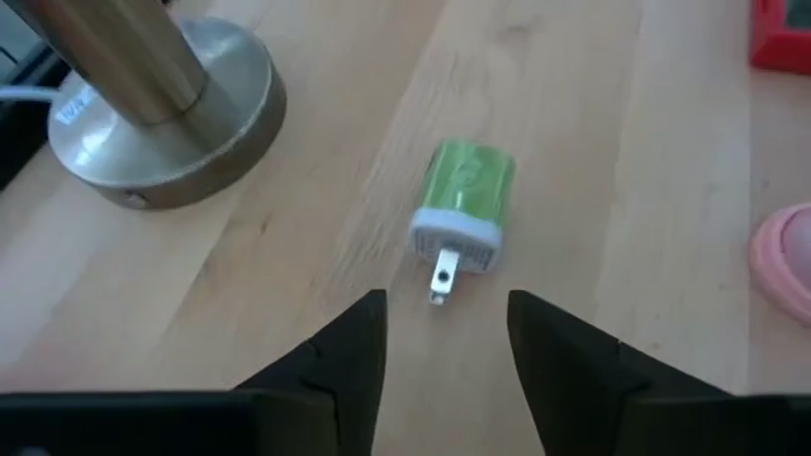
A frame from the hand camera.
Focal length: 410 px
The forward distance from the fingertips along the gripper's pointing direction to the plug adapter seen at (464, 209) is 0.9 inches.
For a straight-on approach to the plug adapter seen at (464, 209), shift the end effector 0.3 inches to the right and 0.8 inches up.
